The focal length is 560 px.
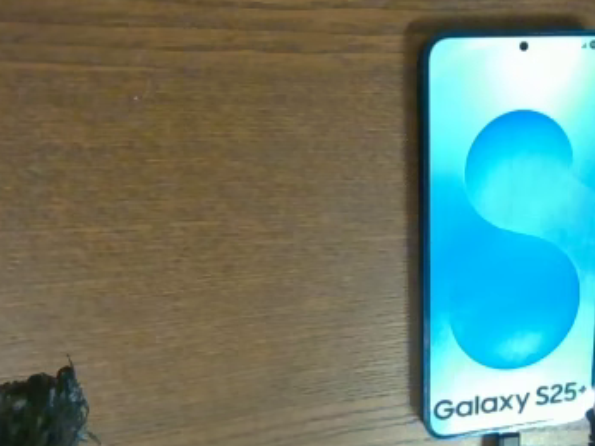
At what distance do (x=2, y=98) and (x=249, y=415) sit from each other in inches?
5.54

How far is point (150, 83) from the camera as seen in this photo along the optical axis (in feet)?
0.625

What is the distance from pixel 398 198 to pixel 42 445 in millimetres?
148

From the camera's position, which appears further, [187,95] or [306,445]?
[306,445]

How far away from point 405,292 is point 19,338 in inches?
5.50

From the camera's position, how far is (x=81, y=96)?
0.189 m

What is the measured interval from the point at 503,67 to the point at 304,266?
10.2 cm

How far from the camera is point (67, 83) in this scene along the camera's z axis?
7.39 inches

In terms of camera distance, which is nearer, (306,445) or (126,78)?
(126,78)

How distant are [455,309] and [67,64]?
16.1 centimetres

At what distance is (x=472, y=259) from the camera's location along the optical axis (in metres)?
0.206

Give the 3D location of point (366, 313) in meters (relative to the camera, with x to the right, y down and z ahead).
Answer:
(0.027, 0.035, 0.215)

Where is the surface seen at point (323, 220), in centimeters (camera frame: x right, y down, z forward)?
(1.0, -0.1, 20.6)

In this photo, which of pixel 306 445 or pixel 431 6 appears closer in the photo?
pixel 431 6

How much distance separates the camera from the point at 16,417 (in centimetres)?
8.3

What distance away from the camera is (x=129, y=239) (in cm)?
20.0

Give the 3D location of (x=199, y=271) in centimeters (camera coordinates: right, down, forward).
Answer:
(-3.5, 1.8, 20.5)

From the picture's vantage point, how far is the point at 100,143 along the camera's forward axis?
0.193 meters

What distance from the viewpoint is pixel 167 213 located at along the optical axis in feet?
0.655

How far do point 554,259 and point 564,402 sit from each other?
63 mm

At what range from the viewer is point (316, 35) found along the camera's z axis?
0.634 feet
